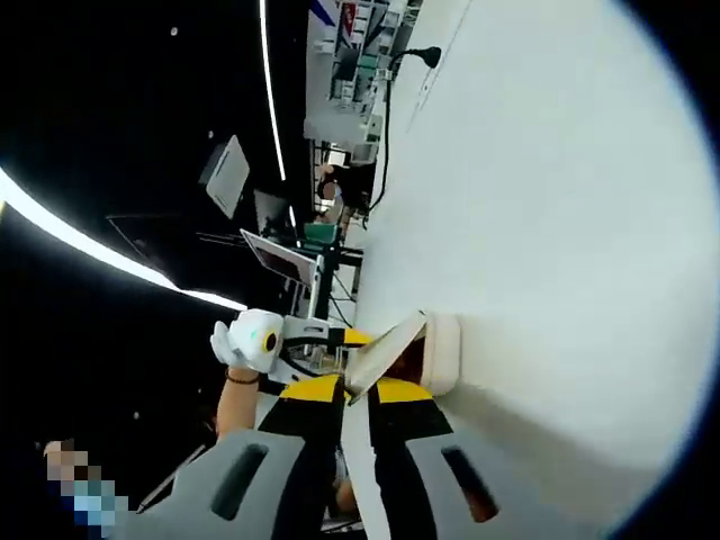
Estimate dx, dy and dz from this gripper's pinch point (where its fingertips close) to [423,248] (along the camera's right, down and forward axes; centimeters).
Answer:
(4.8, -7.5, 8.1)

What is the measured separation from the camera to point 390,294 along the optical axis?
0.293 metres

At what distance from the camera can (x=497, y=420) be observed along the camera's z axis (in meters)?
0.070

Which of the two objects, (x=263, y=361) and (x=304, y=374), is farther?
(x=304, y=374)

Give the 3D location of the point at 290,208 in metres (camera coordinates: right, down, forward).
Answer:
(-0.535, -0.486, 1.797)

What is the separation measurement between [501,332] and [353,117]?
593.4 centimetres

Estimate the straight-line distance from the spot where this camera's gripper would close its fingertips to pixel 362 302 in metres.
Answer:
0.406

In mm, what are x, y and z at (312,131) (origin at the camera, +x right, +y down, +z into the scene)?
(-1168, -3547, 5250)

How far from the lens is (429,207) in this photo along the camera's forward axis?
212 mm

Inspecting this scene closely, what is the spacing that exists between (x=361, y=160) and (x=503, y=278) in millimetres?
3777

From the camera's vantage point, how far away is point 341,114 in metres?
4.747

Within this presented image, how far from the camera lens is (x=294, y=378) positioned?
0.283 meters

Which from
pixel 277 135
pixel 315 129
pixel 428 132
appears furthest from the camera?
pixel 315 129

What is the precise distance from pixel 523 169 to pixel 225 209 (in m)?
3.412

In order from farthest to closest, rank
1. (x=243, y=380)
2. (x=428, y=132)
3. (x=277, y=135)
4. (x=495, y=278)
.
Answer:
1. (x=277, y=135)
2. (x=243, y=380)
3. (x=428, y=132)
4. (x=495, y=278)

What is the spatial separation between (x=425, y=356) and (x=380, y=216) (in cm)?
41.4

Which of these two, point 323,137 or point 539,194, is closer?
point 539,194

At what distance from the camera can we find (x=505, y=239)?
96 mm

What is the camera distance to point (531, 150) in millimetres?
77

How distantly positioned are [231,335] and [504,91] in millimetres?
335

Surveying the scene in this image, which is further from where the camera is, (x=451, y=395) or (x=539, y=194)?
(x=451, y=395)

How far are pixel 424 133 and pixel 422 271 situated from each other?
0.618 ft

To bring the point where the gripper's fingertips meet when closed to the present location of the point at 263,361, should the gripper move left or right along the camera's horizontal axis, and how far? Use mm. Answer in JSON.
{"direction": "left", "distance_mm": 121}

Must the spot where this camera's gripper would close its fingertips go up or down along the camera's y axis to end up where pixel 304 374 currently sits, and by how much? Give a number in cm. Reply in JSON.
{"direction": "down", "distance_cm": 8.4}

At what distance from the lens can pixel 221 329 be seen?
0.800 feet

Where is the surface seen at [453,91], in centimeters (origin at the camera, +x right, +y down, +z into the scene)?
(9.5, -17.5, 17.0)

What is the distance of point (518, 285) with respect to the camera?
3.26 inches
